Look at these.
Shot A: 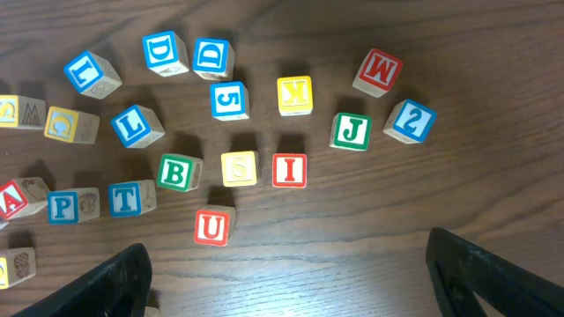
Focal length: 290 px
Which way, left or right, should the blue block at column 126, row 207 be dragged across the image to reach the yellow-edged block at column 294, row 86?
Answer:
right
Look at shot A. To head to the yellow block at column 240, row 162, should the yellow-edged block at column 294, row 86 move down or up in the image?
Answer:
down
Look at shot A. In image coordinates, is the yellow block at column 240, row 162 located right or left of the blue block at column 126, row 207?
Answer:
right
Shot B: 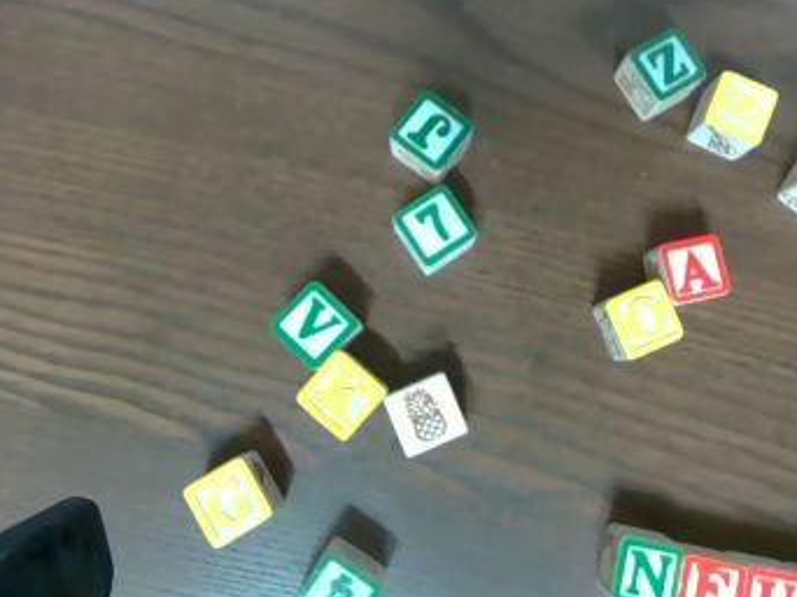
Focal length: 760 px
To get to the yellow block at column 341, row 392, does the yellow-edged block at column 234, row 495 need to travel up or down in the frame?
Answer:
up
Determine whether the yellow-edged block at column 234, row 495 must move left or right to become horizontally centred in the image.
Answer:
right
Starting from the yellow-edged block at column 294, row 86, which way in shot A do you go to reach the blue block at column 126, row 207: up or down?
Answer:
down
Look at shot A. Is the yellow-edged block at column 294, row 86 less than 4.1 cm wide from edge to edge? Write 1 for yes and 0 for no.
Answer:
1
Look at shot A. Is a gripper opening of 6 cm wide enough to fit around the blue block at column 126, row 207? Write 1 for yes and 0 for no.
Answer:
1
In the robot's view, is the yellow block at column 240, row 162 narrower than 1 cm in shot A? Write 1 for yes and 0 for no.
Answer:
0
